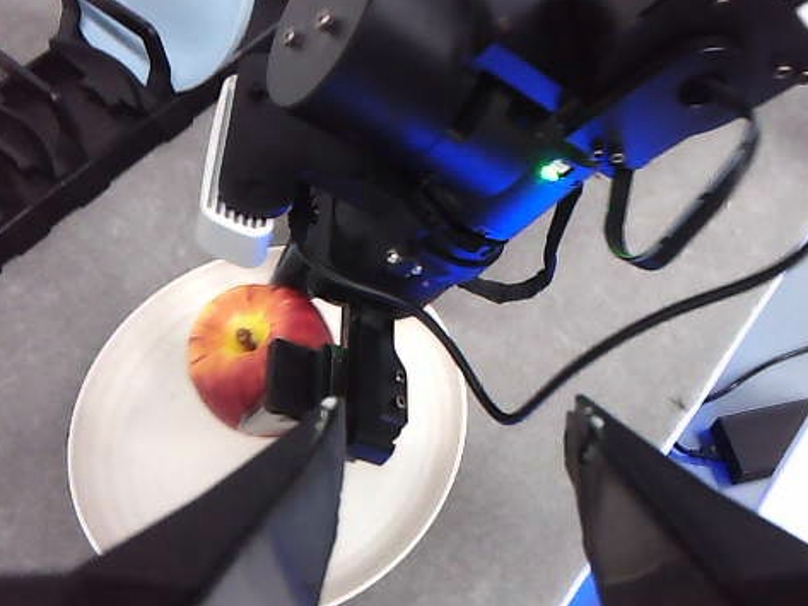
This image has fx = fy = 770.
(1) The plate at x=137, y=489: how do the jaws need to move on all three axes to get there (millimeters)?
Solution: 161 mm left, then 171 mm down, then 214 mm forward
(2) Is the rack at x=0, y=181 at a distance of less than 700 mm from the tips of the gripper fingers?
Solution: yes
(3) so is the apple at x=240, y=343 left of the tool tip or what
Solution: yes
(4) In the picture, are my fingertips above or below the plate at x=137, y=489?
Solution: above
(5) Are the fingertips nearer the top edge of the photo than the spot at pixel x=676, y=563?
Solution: yes
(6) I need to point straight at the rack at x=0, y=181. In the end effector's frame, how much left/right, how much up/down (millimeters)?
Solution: 275 mm left, then 45 mm down
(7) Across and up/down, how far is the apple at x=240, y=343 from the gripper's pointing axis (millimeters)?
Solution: 100 mm left, then 87 mm down
